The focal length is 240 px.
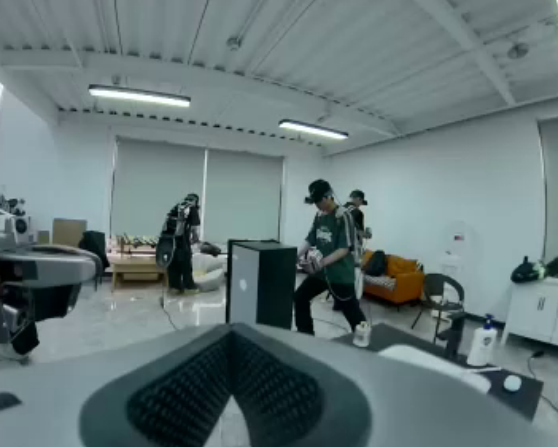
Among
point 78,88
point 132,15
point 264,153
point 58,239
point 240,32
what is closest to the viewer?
point 132,15

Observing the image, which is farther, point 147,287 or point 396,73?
point 147,287

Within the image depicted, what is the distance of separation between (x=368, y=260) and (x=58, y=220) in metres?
5.29

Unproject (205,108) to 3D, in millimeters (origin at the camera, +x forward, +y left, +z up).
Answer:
(3359, 1090, 1781)

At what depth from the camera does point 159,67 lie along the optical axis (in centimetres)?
198.6

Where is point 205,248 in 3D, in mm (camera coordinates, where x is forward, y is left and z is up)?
(4181, 1303, -471)

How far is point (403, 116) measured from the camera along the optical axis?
342.6cm

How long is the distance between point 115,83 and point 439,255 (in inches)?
194.82

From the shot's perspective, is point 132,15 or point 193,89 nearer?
point 132,15

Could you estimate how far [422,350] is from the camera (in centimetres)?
91.2

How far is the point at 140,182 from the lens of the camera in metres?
3.82

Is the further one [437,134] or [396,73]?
[437,134]

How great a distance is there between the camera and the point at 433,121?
3142 mm

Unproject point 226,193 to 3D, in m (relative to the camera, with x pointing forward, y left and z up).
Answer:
(4.640, 1.026, 0.597)

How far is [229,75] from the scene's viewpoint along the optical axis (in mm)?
2349

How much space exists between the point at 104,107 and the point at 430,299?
16.918 feet

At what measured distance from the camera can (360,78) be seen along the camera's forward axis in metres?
2.47

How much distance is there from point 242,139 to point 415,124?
308.2 centimetres

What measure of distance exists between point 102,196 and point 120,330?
2.55m

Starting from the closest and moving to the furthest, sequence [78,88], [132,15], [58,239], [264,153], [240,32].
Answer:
[132,15] < [240,32] < [78,88] < [58,239] < [264,153]

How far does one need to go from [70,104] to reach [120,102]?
898mm

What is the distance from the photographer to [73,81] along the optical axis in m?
2.05

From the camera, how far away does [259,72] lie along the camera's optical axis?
236.2 centimetres
